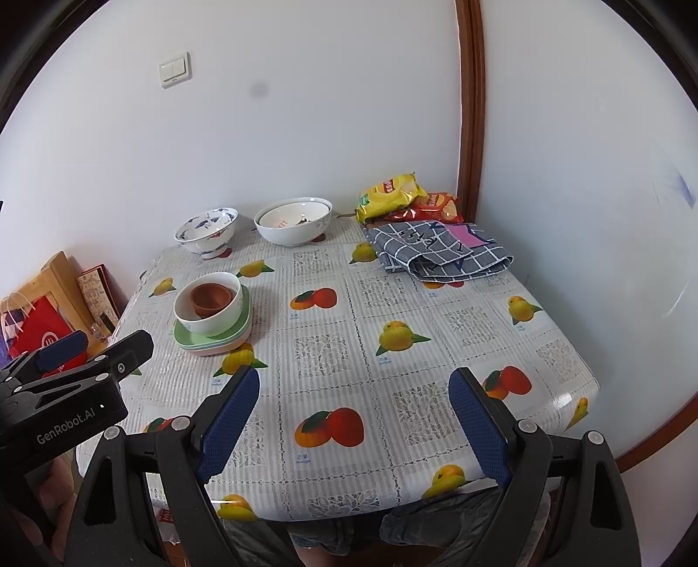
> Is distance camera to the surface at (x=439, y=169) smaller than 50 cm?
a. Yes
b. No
b.
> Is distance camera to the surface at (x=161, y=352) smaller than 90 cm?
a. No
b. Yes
b.
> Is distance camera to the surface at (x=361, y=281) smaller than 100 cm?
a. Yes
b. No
a.
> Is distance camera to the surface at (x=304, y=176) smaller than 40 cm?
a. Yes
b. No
b.
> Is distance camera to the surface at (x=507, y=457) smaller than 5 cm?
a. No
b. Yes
a.
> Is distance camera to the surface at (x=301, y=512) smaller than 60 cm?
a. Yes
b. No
a.
